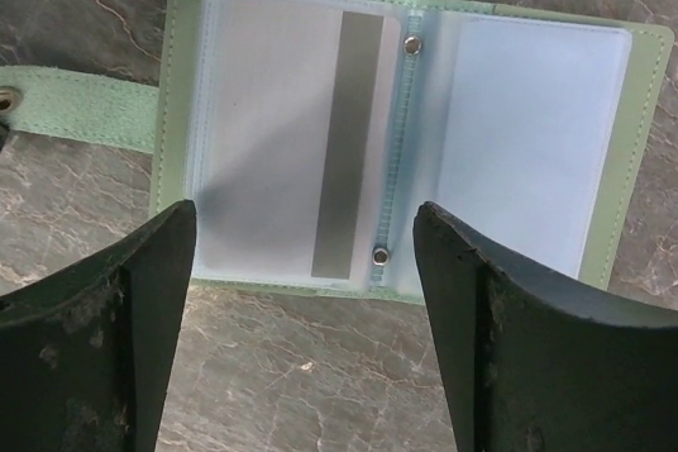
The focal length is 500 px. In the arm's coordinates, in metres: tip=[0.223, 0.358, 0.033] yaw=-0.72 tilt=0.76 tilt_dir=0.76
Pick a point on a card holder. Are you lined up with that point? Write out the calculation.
Card holder: at (287, 153)
Going straight down, the gripper lands at: (300, 204)
Offset right in the picture ~ -0.004 m
Offset up in the picture ~ 0.017 m
Picture right, in the arm's axes = (cos(yaw), sin(yaw)) = (cos(-0.72), sin(-0.72)) = (0.752, -0.659)
Picture up, in the arm's axes = (-sin(yaw), cos(yaw)) = (0.659, 0.752)
Move = offset right * picture right + offset up * picture up = -0.004 * (0.752, -0.659) + 0.017 * (0.659, 0.752) = (0.008, 0.015) m
New position = tip + move = (0.223, 0.358) + (0.008, 0.015) = (0.231, 0.373) m
Length of the move = sqrt(0.008**2 + 0.015**2) = 0.017 m
Lined up (within 0.02 m)? 0.017 < 0.02, so yes
